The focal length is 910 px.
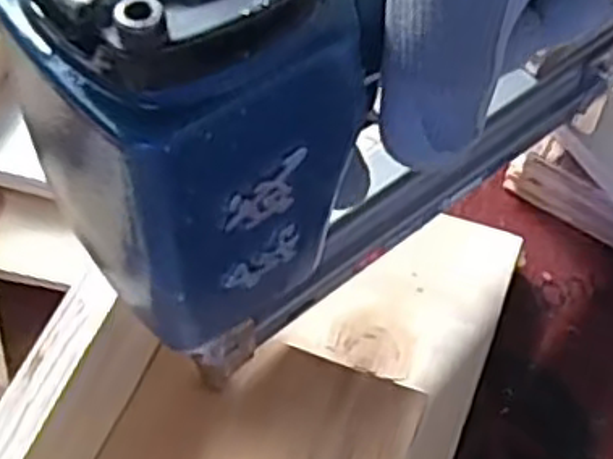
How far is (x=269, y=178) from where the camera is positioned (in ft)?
0.61

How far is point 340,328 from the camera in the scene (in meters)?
0.35

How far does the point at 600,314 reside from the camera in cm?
36.4

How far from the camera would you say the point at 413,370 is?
0.34m

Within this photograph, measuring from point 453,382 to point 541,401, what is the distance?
0.04m

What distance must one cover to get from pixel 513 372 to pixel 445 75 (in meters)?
0.18

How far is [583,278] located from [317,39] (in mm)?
238

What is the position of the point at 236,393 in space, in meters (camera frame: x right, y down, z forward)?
(-0.022, 0.053, 0.298)

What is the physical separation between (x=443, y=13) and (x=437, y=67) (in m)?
0.01

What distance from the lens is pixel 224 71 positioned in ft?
0.52

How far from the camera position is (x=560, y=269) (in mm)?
374

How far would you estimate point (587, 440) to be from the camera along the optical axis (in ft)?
1.10

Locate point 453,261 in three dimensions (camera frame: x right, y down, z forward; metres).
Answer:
(0.058, 0.012, 0.358)

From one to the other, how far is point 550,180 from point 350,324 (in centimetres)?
10.4

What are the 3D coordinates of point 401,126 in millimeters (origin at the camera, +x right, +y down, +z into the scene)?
(23, -25, 217)

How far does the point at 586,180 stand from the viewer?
14.12 inches

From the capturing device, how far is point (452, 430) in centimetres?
32.4

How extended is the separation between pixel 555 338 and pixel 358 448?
0.370 ft
